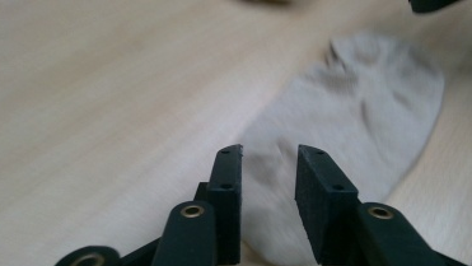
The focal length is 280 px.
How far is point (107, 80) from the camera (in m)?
0.176
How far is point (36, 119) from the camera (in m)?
0.158
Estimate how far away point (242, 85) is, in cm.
18.0
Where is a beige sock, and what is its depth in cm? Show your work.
Position in the image: (356, 110)
Edges: (281, 94), (384, 197)
Size in the image = √((384 − 281)² + (197 − 94)²) = 146 px
Actual size ≈ 8.5 cm
Depth = focal length × actual size / size in the image = 280 × 8.5 / 146 = 16.3 cm
